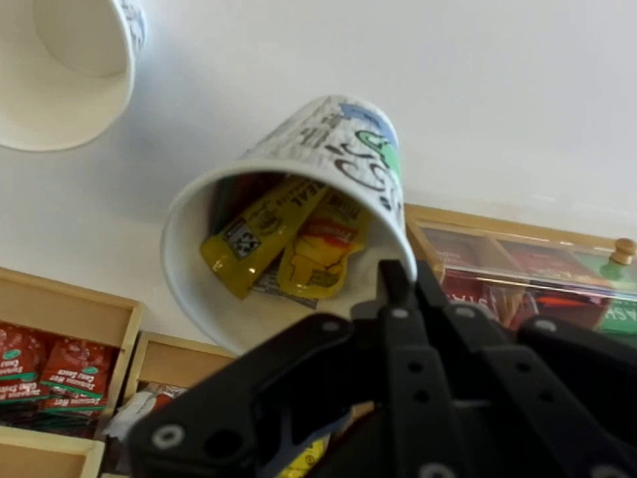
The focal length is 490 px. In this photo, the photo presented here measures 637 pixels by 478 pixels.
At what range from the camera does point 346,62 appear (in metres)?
0.316

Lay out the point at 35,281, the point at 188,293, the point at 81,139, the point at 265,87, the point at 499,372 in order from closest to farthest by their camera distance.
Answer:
the point at 499,372 < the point at 188,293 < the point at 81,139 < the point at 265,87 < the point at 35,281

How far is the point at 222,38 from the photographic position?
30.0cm

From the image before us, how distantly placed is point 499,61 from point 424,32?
5.8cm

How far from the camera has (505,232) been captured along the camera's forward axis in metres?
0.373

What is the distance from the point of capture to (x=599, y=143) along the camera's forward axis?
1.201ft

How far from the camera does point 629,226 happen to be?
0.405m

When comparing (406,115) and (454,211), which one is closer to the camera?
(406,115)

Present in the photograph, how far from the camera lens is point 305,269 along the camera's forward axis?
18.9 cm

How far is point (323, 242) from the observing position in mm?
188

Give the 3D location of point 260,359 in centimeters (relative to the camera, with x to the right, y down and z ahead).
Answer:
(-1.3, 2.7, 10.8)

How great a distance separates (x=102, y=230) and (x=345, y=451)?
31.5 cm

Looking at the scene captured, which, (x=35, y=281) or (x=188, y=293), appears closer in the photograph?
(x=188, y=293)

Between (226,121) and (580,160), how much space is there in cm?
26.5

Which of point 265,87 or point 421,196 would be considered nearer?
point 265,87

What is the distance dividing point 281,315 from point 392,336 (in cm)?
8.1

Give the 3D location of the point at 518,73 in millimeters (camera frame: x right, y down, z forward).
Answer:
(136, -113, 333)

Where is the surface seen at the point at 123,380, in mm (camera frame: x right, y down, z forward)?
(-139, 100, 344)

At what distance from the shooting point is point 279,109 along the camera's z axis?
325mm

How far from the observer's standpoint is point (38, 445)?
25.1 centimetres

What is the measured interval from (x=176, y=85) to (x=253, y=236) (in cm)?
17.6

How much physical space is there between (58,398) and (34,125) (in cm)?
18.9

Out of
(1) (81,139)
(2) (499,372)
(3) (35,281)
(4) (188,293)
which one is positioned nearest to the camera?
(2) (499,372)
